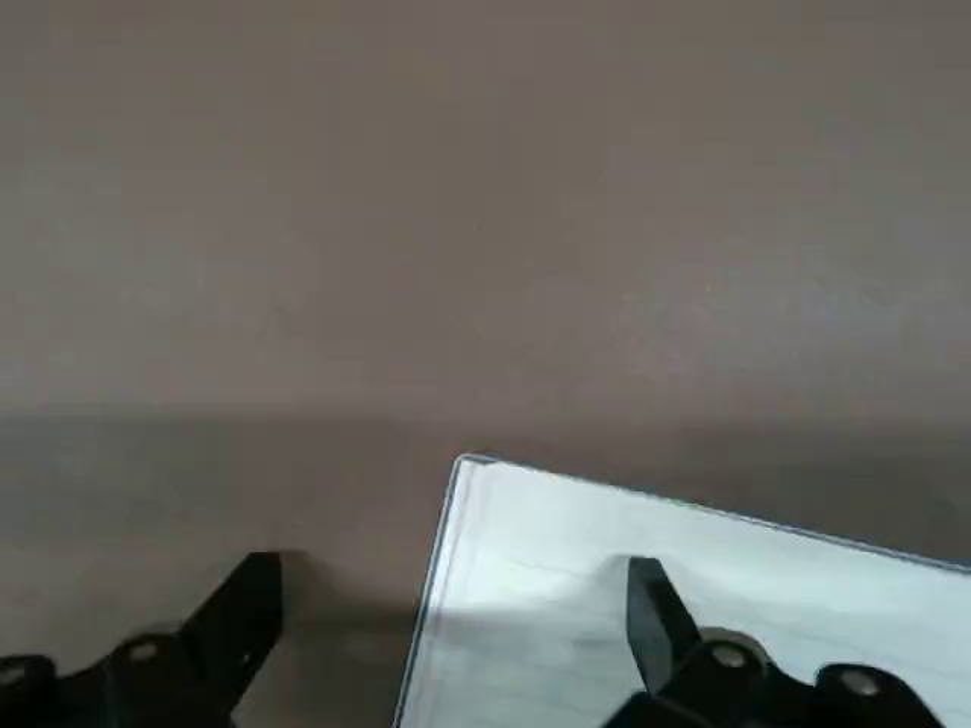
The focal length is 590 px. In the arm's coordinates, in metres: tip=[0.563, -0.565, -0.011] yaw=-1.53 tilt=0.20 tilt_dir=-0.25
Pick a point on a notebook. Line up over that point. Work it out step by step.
Notebook: pixel (521, 643)
Going straight down, the gripper lands at: (457, 563)
Offset right in the picture ≈ 0.015 m
Offset up in the picture ≈ -0.016 m
Picture right, in the arm's axes = (cos(yaw), sin(yaw)) = (cos(-1.53), sin(-1.53)) = (0.041, -0.999)
Picture up, in the arm's axes = (-sin(yaw), cos(yaw)) = (0.999, 0.041)
Move = offset right × picture right + offset up × picture up = 0.015 × (0.041, -0.999) + (-0.016) × (0.999, 0.041) = (-0.015, -0.016) m
Goal = tip + move = (0.563, -0.565) + (-0.015, -0.016) = (0.548, -0.581) m
Distance to move = √((-0.015)² + (-0.016)²) = 0.022 m
Lined up before the move (within 0.02 m)? 0.022 ≥ 0.02, so no
